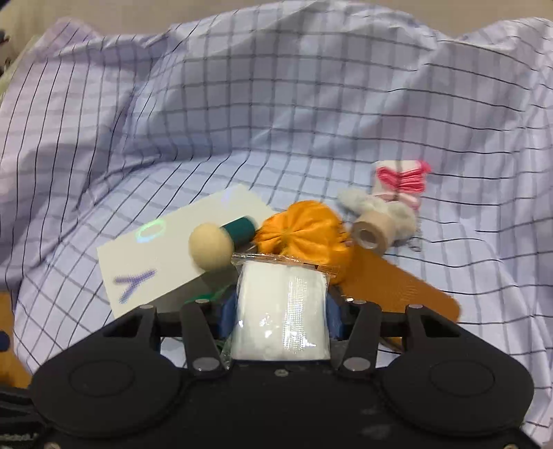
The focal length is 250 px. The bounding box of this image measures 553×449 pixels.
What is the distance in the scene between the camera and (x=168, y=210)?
33.4 cm

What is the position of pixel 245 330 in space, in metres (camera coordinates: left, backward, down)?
(0.016, -0.102, 0.044)

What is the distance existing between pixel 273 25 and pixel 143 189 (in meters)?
0.313

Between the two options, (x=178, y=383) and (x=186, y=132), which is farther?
(x=186, y=132)

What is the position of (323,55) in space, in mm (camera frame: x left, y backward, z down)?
(-56, -305, -244)

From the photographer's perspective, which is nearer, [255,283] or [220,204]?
[255,283]

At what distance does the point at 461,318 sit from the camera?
0.687 ft

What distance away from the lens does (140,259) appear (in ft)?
0.662

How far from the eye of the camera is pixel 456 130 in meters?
0.283

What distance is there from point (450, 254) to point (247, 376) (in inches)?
12.37

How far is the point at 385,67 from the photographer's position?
0.292 m

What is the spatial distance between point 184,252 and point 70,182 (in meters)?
0.278

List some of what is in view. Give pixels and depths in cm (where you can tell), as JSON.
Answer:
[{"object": "orange fabric pumpkin", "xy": [304, 235], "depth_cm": 21.0}, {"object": "teal handle", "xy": [210, 245], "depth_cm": 18.0}, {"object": "pink thread card", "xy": [402, 179]}, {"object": "white fluffy toy", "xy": [397, 210], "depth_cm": 27.0}, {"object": "tape roll", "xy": [371, 229], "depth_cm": 26.0}, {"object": "orange flat strip", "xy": [408, 293], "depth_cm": 22.1}]

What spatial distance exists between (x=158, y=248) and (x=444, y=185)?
1.254ft

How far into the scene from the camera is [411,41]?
25.6cm

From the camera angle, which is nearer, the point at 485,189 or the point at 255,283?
the point at 255,283

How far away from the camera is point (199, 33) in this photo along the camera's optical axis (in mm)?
289

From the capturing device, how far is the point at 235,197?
0.272 m
